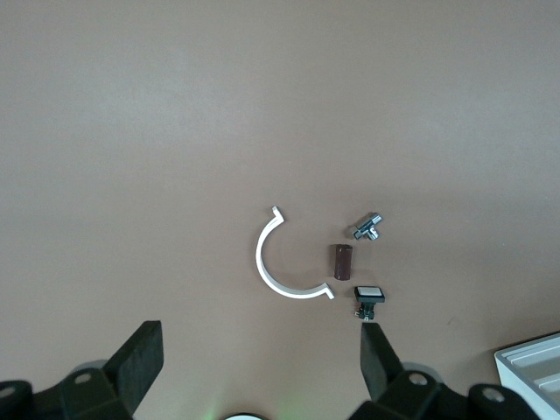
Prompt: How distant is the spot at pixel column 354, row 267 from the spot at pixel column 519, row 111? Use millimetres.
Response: ~394 millimetres

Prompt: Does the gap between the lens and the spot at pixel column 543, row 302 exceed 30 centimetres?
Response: yes

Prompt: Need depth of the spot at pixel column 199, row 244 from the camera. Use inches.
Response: Roughly 24.8 inches from the viewpoint.

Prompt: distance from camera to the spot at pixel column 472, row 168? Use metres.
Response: Around 0.602 metres.

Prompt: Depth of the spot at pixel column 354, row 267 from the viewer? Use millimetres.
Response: 638 millimetres or so.

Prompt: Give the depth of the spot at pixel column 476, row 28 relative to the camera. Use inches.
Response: About 21.9 inches.

